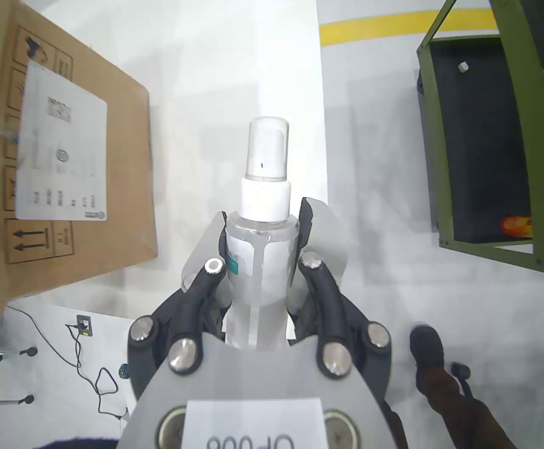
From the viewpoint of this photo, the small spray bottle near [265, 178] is 9.6 centimeters away.
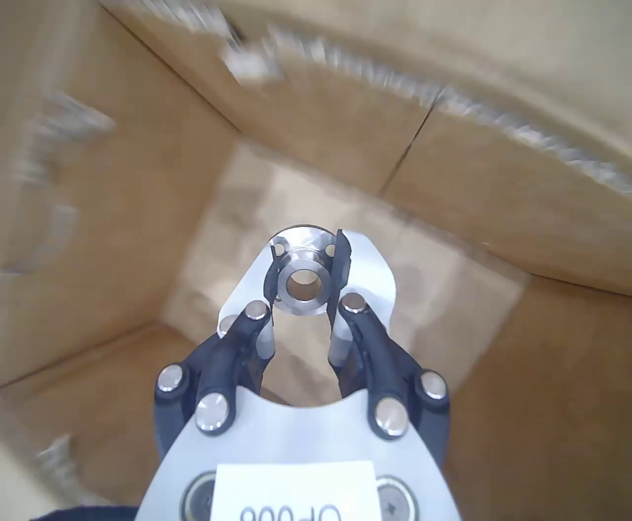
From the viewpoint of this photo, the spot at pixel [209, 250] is 24.6 centimeters away.
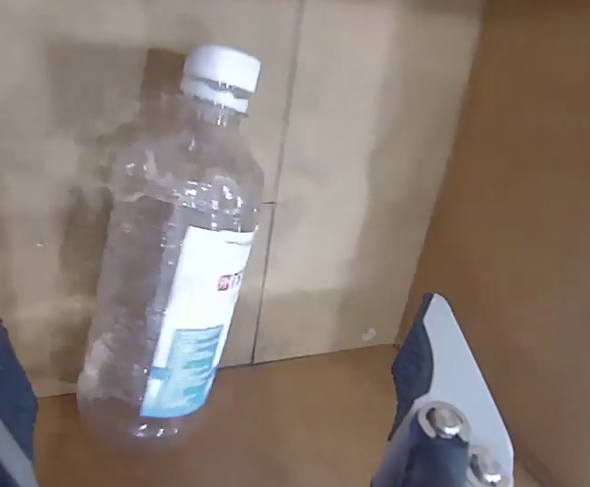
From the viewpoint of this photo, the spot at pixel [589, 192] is 21.9 centimeters away.
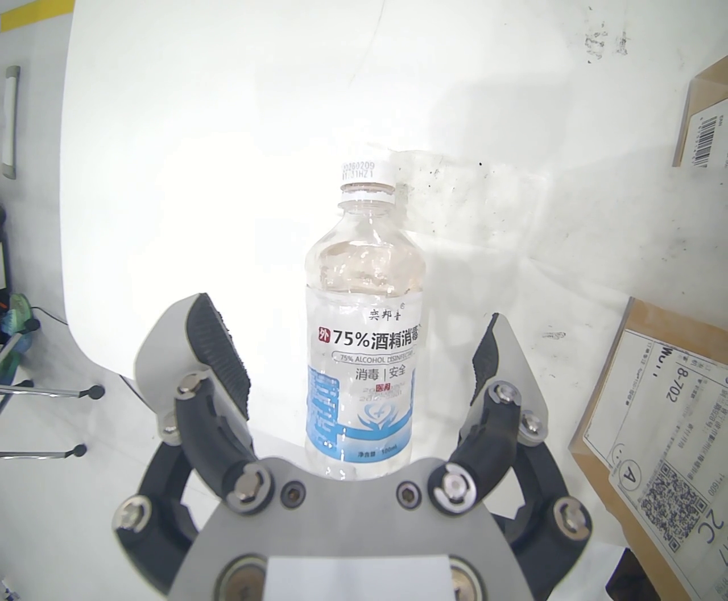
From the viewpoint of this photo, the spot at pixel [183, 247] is 21.6 centimeters away.
